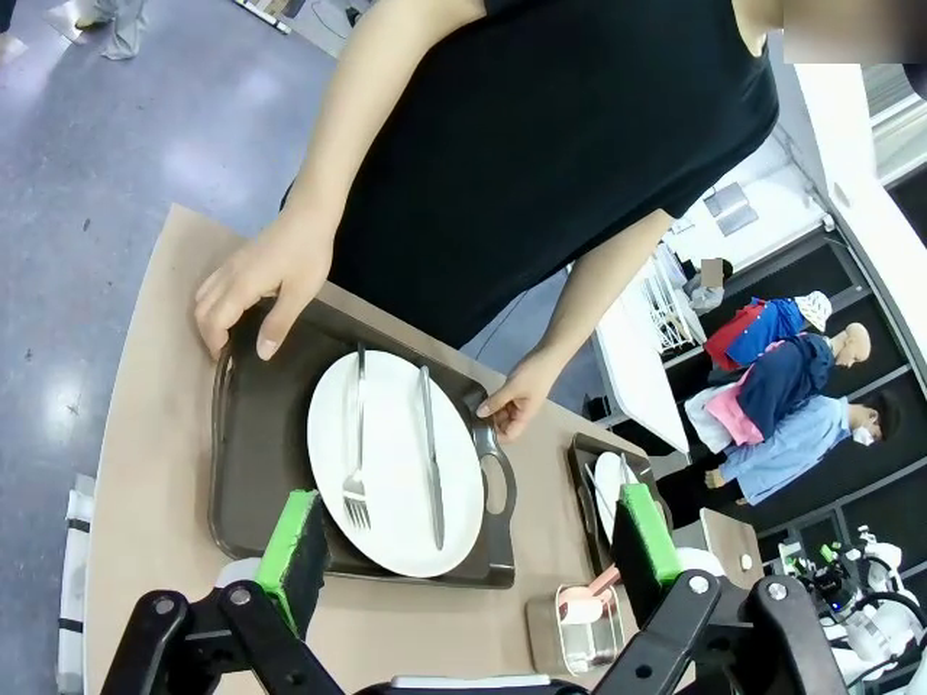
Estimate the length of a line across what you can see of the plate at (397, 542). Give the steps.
Physical size ≈ 25.6 cm
Opposite edges: (342, 357), (448, 570)
Size in the image = sqrt((448 - 342)^2 + (570 - 357)^2) = 238 px
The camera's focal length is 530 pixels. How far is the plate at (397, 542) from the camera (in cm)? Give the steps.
Depth = focal length * physical size / size in the image = 530 * 25.6 / 238 = 57.0 cm
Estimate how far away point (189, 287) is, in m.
0.454
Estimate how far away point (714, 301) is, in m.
4.640
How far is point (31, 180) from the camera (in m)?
1.031
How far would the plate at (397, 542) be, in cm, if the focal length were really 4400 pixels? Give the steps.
Depth = focal length * physical size / size in the image = 4400 * 25.6 / 238 = 473.3 cm
